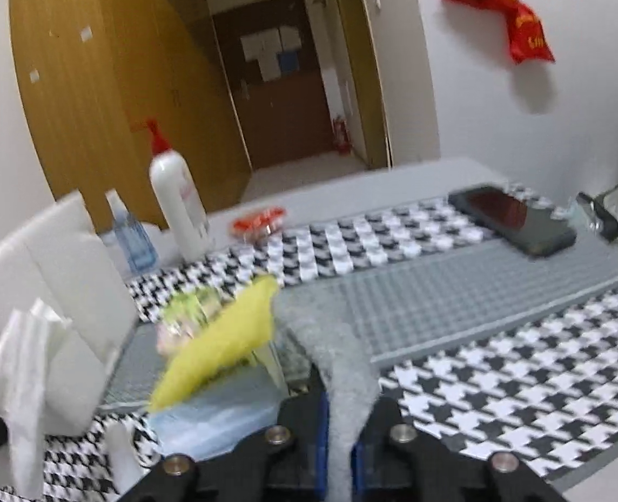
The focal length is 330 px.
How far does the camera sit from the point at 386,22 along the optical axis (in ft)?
4.556

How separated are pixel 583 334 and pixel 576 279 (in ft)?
0.230

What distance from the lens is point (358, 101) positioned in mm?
2604

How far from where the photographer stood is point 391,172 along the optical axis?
0.547 m

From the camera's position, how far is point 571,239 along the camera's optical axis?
0.863 feet

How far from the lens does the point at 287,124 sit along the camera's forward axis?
3704 millimetres

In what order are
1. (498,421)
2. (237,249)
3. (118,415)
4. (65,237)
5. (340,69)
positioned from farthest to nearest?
(340,69) > (237,249) > (65,237) > (118,415) > (498,421)

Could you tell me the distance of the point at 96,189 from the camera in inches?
53.52

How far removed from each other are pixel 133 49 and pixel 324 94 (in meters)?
2.615

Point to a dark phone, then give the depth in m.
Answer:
(514, 219), 0.312 m

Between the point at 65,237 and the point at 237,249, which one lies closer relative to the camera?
the point at 65,237

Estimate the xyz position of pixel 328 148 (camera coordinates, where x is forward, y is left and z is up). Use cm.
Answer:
(385.8, -22.0, 124.3)

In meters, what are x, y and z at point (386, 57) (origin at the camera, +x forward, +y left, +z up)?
(1.580, -0.400, 1.089)

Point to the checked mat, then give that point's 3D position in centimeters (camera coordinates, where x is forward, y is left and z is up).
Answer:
(527,403), at (15.2, -13.2, -9.0)

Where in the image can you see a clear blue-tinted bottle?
(133,241)

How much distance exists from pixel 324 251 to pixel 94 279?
0.249 metres

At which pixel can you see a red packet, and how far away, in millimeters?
[260,225], 428 millimeters

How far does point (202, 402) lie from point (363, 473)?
0.148 meters

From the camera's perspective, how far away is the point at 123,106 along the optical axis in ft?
3.953

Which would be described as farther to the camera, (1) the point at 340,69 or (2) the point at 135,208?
(1) the point at 340,69

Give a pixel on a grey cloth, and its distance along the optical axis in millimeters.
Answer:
(338,365), 94 millimeters

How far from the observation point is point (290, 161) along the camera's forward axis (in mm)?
3918
